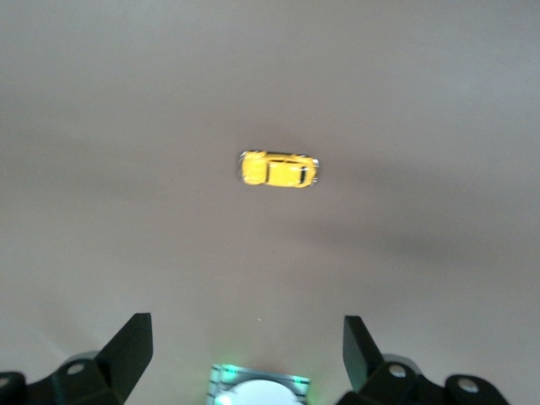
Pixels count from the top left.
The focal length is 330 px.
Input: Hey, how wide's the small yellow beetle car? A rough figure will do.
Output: 5 centimeters
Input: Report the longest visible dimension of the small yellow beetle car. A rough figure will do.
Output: 11 centimeters
